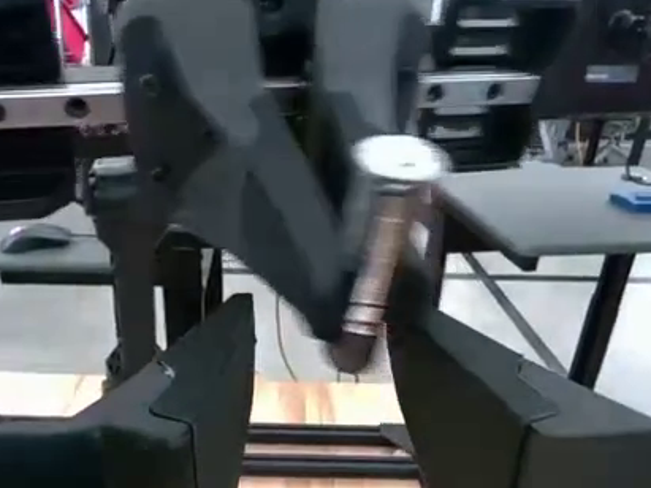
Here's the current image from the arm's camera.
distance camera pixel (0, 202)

Approx. 13.7 centimeters

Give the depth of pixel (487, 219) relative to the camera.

Approx. 98.4 centimeters

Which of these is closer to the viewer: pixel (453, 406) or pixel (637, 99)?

Pixel (453, 406)

